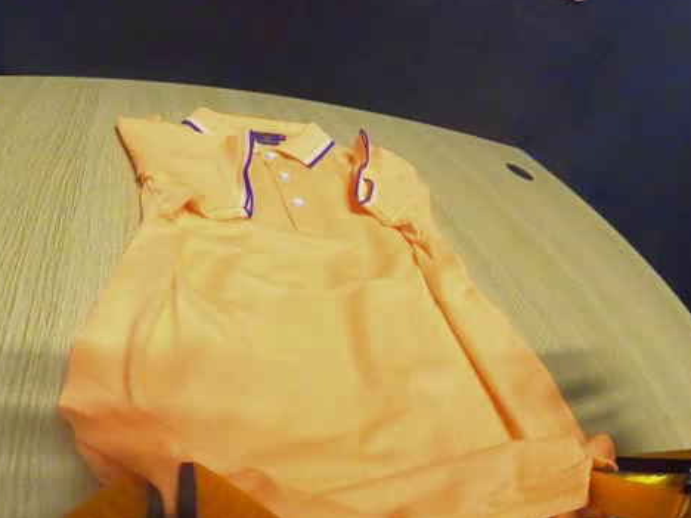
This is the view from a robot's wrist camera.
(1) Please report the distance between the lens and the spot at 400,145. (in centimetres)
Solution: Somewhere near 63.2 centimeters.
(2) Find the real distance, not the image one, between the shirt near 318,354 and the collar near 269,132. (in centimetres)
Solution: The distance is about 34.0 centimeters.
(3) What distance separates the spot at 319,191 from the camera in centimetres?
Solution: Maybe 44.1 centimeters.
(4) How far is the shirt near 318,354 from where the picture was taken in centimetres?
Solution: About 27.4 centimeters from the camera.
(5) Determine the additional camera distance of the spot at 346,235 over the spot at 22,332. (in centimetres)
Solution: Around 18.6 centimeters, I think.
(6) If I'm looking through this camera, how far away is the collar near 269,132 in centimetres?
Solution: The camera is 51.8 centimeters from the collar near 269,132.
